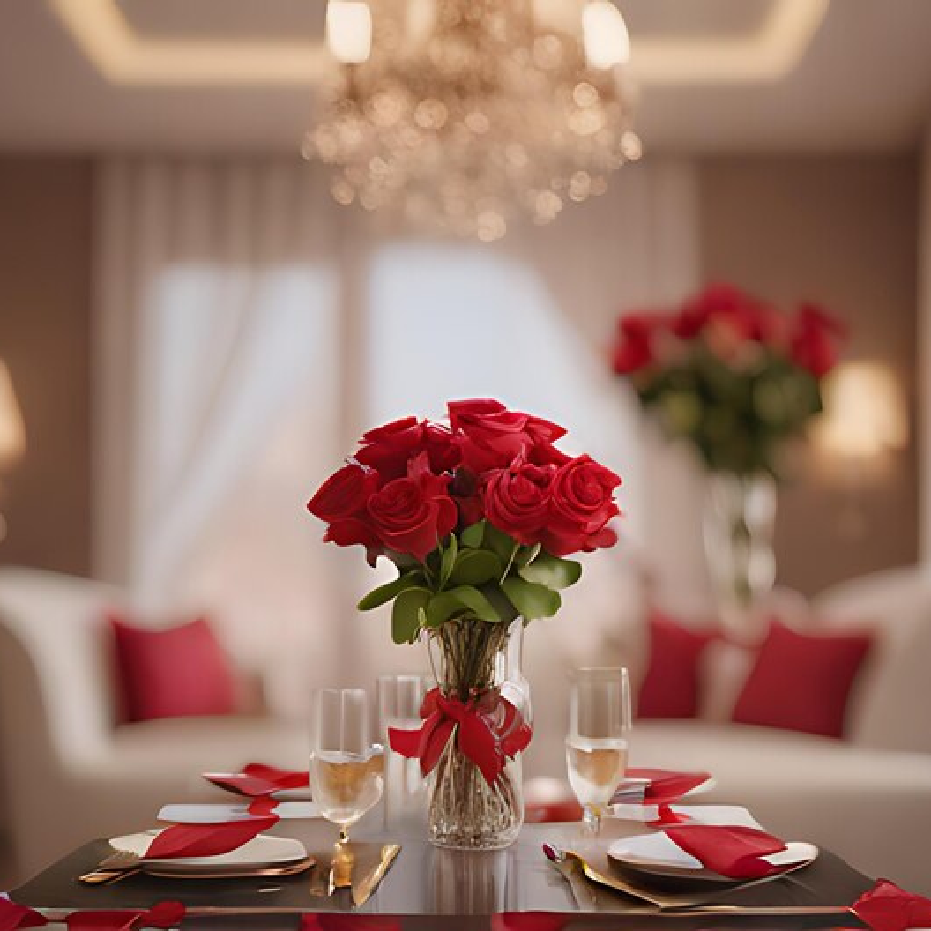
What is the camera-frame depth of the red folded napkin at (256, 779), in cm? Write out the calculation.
Opposite edges: (202, 778), (309, 783)
True span across the view: about 15.0 cm
Span in pixels = sqrt((309 - 202)^2 + (783 - 778)^2) = 107 px
Focal length: about 1270 px
Distance from the camera = focal length * true span / span in pixels = 1270 * 15.0 / 107 = 178.0 cm
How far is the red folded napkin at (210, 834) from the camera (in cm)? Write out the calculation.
Opposite edges: (153, 838), (270, 828)
True span across the view: about 12.6 cm
Span in pixels = sqrt((270 - 153)^2 + (838 - 828)^2) = 117 px
Distance from the camera = focal length * true span / span in pixels = 1270 * 12.6 / 117 = 136.8 cm
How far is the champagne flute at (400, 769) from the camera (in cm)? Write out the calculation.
Opposite edges: (400, 674), (403, 825)
True span across the view: about 20.8 cm
Span in pixels = sqrt((403 - 400)^2 + (825 - 674)^2) = 151 px
Distance from the camera = focal length * true span / span in pixels = 1270 * 20.8 / 151 = 174.9 cm
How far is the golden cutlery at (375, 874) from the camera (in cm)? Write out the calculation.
Opposite edges: (387, 843), (353, 907)
True span across the view: about 7.6 cm
Span in pixels = sqrt((387 - 353)^2 + (907 - 843)^2) = 72 px
Distance from the camera = focal length * true span / span in pixels = 1270 * 7.6 / 72 = 134.1 cm
